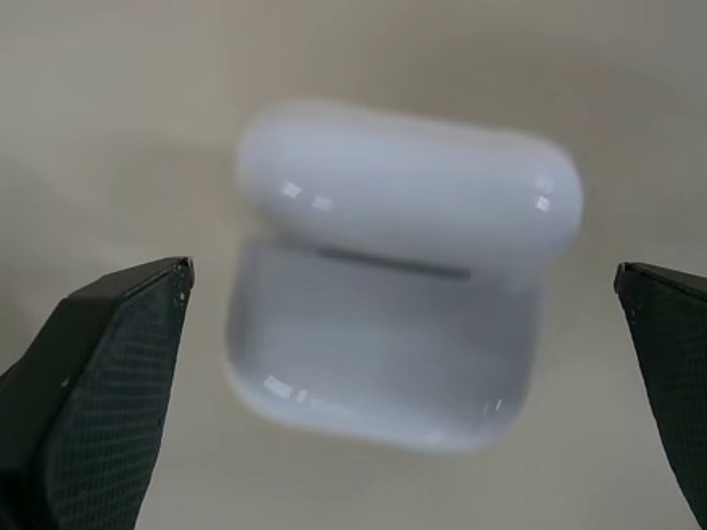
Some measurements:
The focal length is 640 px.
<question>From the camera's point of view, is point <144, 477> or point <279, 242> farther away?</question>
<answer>point <279, 242></answer>
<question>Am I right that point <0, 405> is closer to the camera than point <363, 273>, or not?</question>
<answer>yes</answer>
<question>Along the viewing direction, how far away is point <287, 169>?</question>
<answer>9.3 cm</answer>
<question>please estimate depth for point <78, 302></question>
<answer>7.5 cm</answer>
